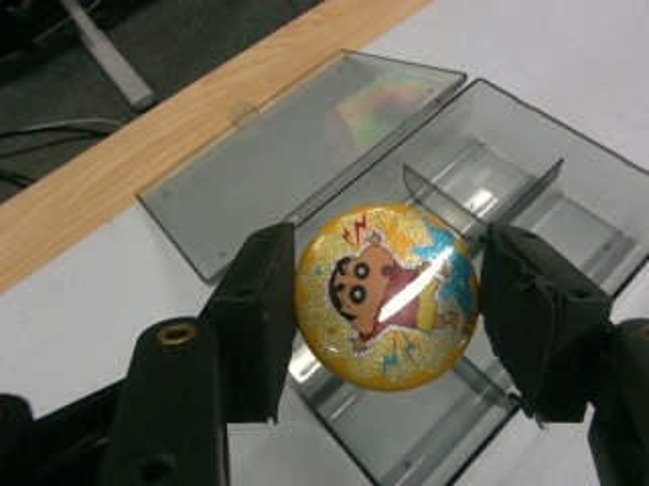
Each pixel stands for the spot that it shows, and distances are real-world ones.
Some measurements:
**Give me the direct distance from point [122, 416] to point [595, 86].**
Straight line: 0.328 m.

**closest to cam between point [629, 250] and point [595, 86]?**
The nearer one is point [629, 250].

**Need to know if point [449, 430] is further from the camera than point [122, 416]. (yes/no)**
Yes

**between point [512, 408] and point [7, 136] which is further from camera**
point [7, 136]

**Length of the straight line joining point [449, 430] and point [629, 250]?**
~0.135 m

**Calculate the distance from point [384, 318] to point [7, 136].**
I get 1.583 m.

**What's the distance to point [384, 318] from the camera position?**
About 0.088 m from the camera.

